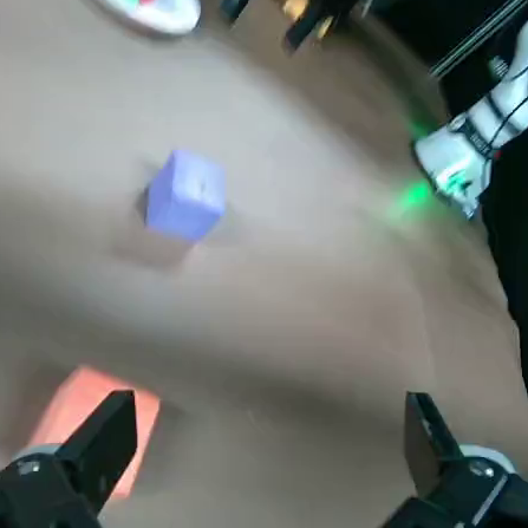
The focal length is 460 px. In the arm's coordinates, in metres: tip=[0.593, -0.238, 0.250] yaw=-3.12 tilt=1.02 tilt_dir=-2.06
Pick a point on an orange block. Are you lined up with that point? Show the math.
Orange block: pixel (80, 396)
Where the gripper would land, going straight down: (59, 513)
Error right in the picture: about -0.023 m (measured parallel to the ground, though from here the point appears right of the landing spot)
Error up in the picture: about 0.058 m
Picture right, in the arm's axes = (cos(yaw), sin(yaw)) = (cos(-3.12), sin(-3.12)) = (-1.000, -0.022)
Picture up, in the arm's axes = (-sin(yaw), cos(yaw)) = (0.022, -1.000)
Move = error right * picture right + error up * picture up = -0.023 * (-1.000, -0.022) + 0.058 * (0.022, -1.000) = (0.024, -0.057) m
Goal = tip + move = (0.593, -0.238) + (0.024, -0.057) = (0.617, -0.295) m
Length of the move = sqrt(0.024^2 + (-0.057)^2) = 0.062 m
Lined up (within 0.02 m)? 0.062 >= 0.02, so no
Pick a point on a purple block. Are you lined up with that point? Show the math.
Purple block: pixel (187, 195)
Where the gripper would land, going straight down: (59, 513)
Error right in the picture: about 0.013 m
Error up in the picture: about 0.269 m
Picture right, in the arm's axes = (cos(yaw), sin(yaw)) = (cos(-3.12), sin(-3.12)) = (-1.000, -0.022)
Picture up, in the arm's axes = (-sin(yaw), cos(yaw)) = (0.022, -1.000)
Move = error right * picture right + error up * picture up = 0.013 * (-1.000, -0.022) + 0.269 * (0.022, -1.000) = (-0.007, -0.269) m
Goal = tip + move = (0.593, -0.238) + (-0.007, -0.269) = (0.586, -0.507) m
Length of the move = sqrt((-0.007)^2 + (-0.269)^2) = 0.269 m
Lined up (within 0.02 m)? 0.269 >= 0.02, so no
